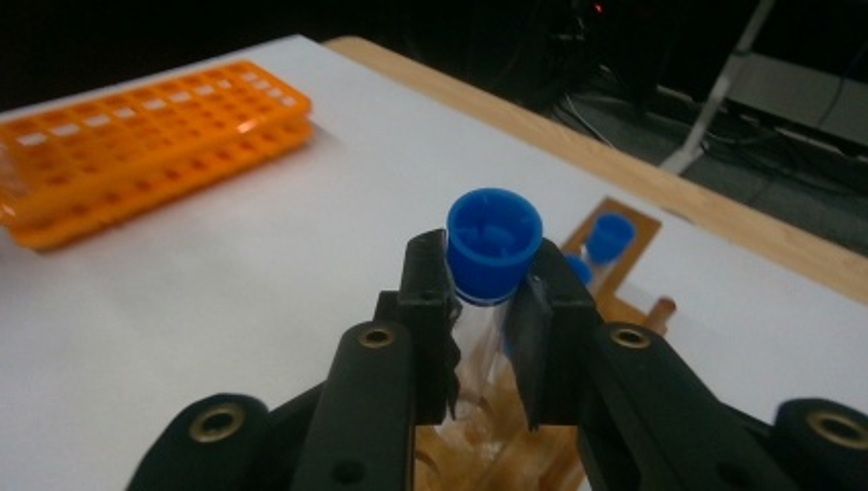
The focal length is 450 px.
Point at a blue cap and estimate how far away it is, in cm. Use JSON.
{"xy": [492, 221], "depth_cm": 8.3}
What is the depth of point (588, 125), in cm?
178.0
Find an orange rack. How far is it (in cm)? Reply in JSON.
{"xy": [107, 156], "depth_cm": 32.6}
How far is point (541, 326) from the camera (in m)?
0.075
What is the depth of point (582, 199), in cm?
40.0
